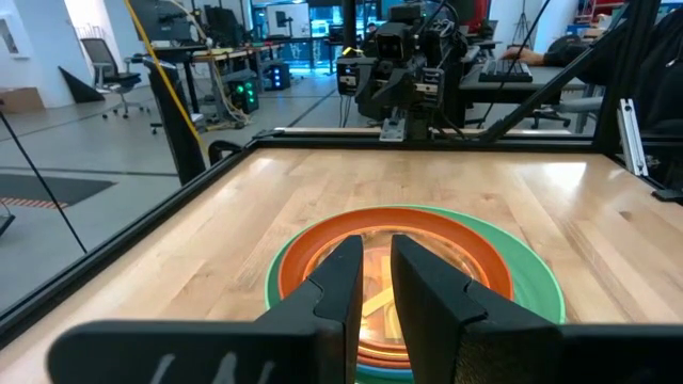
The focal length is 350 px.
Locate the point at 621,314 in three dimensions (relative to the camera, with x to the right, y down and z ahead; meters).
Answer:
(0.250, 0.107, 0.308)

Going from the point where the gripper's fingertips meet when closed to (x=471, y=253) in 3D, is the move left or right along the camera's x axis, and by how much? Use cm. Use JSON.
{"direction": "right", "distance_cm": 10.9}

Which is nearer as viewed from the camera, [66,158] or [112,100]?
[66,158]

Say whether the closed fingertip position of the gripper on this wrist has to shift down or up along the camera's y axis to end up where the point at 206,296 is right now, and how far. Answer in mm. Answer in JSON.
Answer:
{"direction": "down", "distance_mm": 83}

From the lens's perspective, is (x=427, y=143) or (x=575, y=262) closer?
(x=575, y=262)

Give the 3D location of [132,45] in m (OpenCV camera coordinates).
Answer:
(-3.303, -2.354, 5.332)

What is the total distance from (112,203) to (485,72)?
9.225 ft

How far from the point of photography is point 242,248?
1.413 feet

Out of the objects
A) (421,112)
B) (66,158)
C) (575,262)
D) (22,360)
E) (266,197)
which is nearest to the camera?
(22,360)

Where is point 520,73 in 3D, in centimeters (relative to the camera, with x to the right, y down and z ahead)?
(57.4, -40.2, 112.0)

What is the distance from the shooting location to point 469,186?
577 millimetres

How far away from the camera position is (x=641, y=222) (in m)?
0.446

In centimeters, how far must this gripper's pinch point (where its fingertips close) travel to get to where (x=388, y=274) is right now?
22.5

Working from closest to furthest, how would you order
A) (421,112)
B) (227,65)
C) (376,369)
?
1. (376,369)
2. (421,112)
3. (227,65)

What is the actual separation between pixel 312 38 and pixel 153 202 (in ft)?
10.688

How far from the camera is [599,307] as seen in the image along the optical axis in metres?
0.316

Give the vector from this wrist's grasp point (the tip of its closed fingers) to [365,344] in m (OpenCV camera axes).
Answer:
(0.004, 0.083, 0.129)

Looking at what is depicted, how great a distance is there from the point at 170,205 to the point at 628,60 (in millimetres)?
818

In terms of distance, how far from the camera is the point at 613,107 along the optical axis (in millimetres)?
641

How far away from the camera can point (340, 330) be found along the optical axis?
5.4 cm

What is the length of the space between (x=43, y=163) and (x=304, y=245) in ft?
14.719

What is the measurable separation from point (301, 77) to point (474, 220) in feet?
17.522

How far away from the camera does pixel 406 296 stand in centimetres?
8.7

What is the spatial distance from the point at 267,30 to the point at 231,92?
1.065 m

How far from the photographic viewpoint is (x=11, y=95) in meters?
4.905

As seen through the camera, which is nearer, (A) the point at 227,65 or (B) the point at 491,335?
(B) the point at 491,335

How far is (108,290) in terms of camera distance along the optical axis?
361 mm
